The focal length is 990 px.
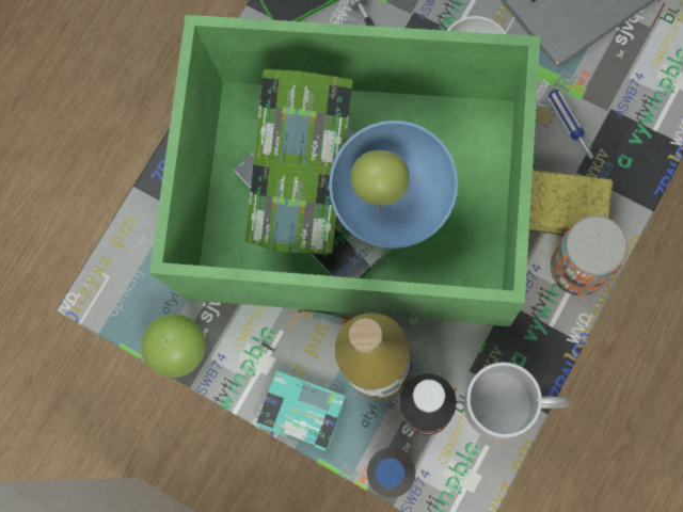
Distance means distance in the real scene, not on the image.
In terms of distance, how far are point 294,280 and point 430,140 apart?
22.6cm

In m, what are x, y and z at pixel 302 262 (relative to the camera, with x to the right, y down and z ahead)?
(-0.048, 0.009, 1.226)

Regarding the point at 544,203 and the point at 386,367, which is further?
the point at 544,203

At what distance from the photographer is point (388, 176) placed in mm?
1080

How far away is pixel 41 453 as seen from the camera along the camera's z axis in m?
2.09

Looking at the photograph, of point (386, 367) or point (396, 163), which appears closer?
point (386, 367)

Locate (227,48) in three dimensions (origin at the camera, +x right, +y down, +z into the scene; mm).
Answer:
(-135, -247, 1177)

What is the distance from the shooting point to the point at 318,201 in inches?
43.95

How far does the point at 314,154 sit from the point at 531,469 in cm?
114.1

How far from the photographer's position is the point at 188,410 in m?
2.09

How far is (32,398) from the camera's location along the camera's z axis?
2.12m

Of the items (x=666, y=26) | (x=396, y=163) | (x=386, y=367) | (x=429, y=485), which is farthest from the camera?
(x=666, y=26)

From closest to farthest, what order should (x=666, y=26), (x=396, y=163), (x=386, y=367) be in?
1. (x=386, y=367)
2. (x=396, y=163)
3. (x=666, y=26)

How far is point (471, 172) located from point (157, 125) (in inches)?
45.94

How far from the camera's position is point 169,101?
2241 mm

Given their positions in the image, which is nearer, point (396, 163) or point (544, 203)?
point (396, 163)

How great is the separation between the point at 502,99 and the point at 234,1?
1191 mm

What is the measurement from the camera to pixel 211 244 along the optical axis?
124.0 cm

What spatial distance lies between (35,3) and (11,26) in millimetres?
77

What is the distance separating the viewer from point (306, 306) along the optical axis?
1.19m

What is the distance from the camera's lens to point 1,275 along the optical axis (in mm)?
2184

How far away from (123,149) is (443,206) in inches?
49.74

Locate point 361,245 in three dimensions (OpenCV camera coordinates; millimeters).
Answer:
(24, -12, 1206)
